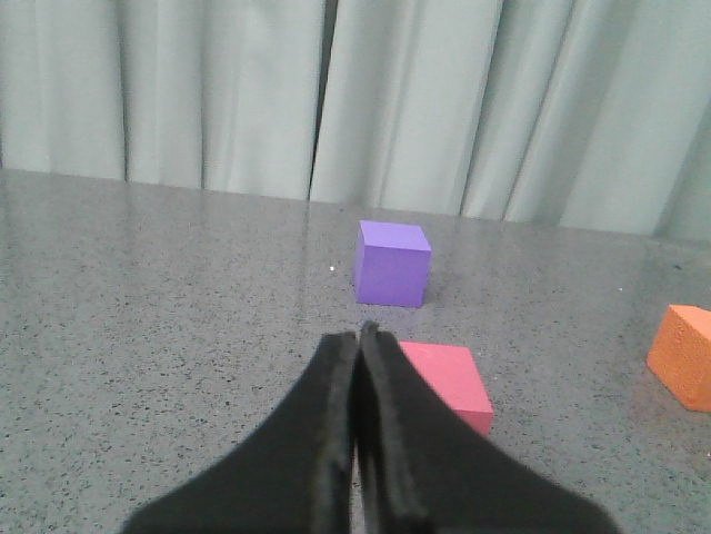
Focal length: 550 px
Centering the tool tip on the orange cube at 686,356 calls for a sideways translation of 259 mm right.
In the gripper's forward direction, the gap from the tips to the pink-red cube at 450,382 measures 173 mm.
The distance from the camera to the purple cube at 391,264 is 493 mm.
With respect to the gripper tips, the lateral displacement of the purple cube at 391,264 is 37 mm right.
The horizontal offset in the image from the tool tip to the pink-red cube at 450,382 is 57 mm right.
In this image, the depth of the orange cube at 686,356 is roughly 428 mm.
